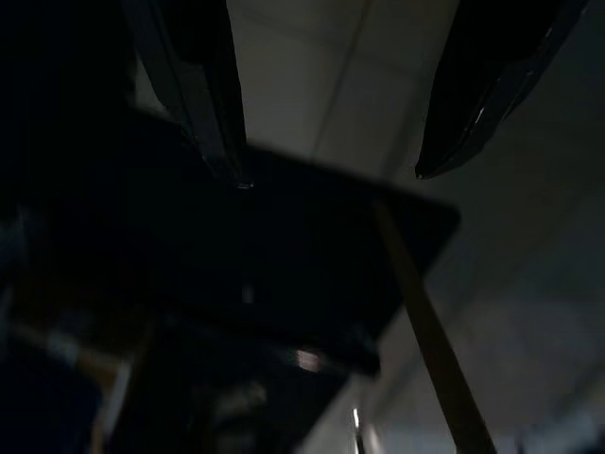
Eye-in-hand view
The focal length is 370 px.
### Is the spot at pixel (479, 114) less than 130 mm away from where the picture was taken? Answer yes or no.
Yes

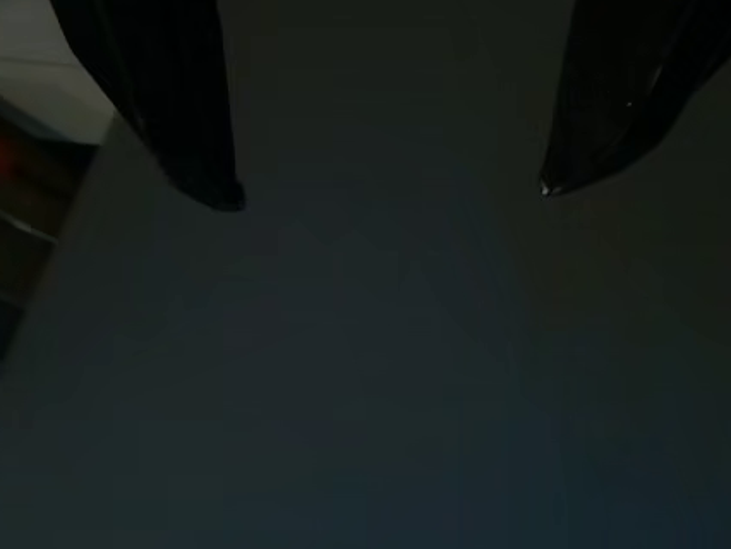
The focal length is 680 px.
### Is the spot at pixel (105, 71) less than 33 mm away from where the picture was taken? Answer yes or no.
No

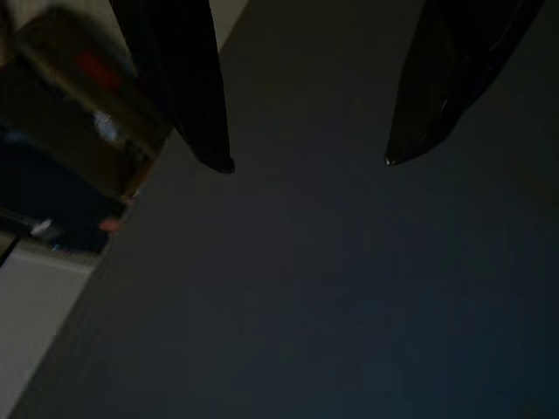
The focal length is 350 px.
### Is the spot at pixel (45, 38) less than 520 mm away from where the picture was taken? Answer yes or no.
No

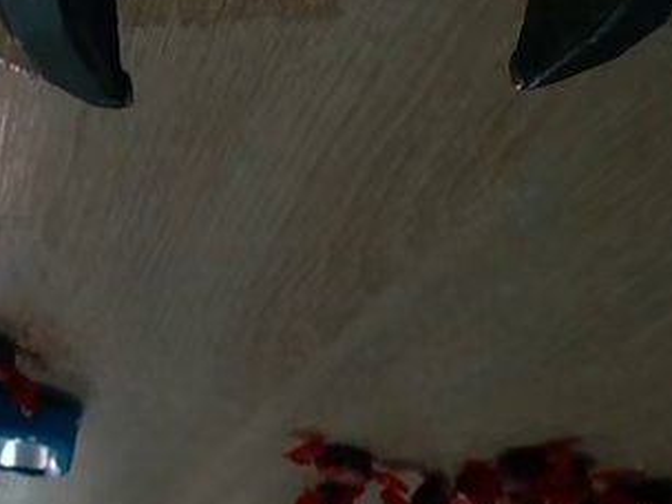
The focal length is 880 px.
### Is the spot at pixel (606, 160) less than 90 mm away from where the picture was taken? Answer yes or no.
No

